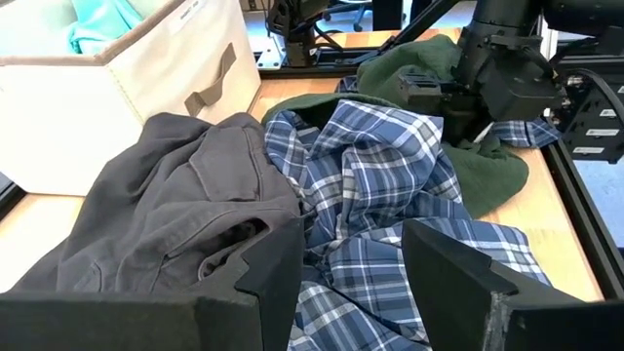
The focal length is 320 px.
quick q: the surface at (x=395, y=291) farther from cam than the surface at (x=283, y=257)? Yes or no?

Yes.

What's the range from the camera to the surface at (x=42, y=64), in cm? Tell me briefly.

Maybe 26.7 cm.

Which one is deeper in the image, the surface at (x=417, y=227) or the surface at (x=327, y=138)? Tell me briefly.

The surface at (x=327, y=138) is more distant.

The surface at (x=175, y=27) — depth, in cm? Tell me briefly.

I'd say 33.6 cm.

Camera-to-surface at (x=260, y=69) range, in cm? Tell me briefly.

Roughly 59.3 cm.

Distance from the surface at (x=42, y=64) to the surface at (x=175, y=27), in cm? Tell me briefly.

About 12.6 cm apart.

